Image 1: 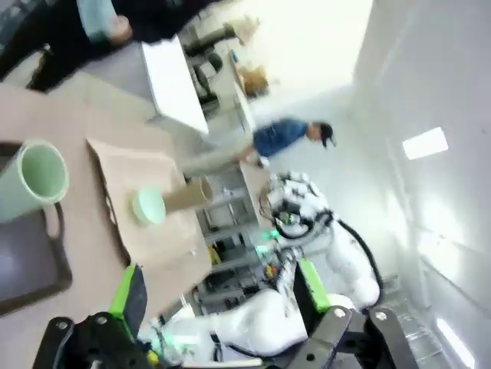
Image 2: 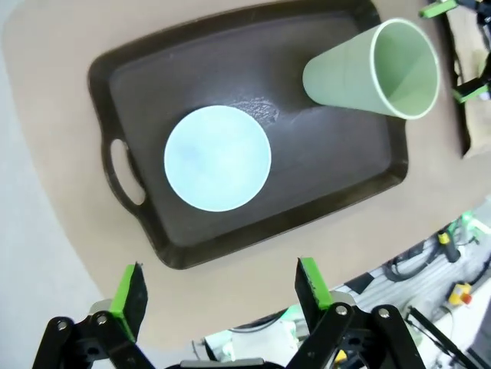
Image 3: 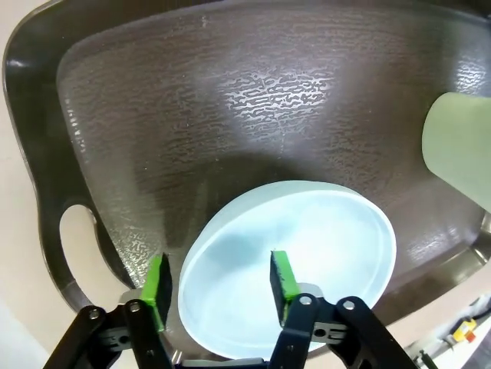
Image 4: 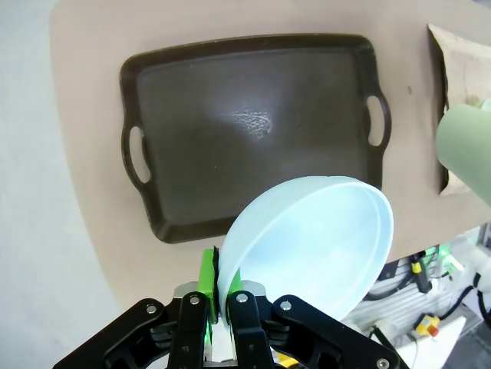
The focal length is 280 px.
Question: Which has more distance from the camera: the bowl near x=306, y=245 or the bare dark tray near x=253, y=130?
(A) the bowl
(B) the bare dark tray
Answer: (B) the bare dark tray

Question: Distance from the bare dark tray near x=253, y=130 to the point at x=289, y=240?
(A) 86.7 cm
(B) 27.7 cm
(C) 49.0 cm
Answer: (B) 27.7 cm

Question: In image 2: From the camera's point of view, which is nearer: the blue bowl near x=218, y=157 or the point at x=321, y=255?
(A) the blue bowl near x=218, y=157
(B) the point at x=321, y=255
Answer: (A) the blue bowl near x=218, y=157

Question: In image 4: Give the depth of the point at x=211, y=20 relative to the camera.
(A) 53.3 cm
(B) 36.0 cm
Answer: (B) 36.0 cm

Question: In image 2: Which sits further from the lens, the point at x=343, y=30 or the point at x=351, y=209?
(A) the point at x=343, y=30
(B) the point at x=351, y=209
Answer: (B) the point at x=351, y=209

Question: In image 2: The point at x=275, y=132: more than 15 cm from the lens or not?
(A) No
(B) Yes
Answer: (B) Yes

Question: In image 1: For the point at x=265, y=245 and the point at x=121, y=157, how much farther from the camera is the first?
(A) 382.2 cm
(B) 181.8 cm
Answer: (B) 181.8 cm

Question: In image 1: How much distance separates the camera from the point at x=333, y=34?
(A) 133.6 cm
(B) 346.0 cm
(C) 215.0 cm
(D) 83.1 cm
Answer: (B) 346.0 cm

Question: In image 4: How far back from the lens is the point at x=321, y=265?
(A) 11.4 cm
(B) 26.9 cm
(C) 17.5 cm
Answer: (C) 17.5 cm

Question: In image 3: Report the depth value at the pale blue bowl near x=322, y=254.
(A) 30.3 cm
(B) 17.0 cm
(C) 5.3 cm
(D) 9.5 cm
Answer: (B) 17.0 cm

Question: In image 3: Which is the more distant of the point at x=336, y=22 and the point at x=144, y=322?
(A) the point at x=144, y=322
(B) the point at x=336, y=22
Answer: (B) the point at x=336, y=22

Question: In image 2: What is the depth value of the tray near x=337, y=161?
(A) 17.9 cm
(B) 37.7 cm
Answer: (B) 37.7 cm

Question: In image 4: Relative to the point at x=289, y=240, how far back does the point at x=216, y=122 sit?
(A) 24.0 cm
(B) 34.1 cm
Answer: (A) 24.0 cm

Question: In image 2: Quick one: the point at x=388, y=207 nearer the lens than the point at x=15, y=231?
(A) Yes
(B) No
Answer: (A) Yes

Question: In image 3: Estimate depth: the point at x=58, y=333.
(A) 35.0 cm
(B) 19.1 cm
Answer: (B) 19.1 cm

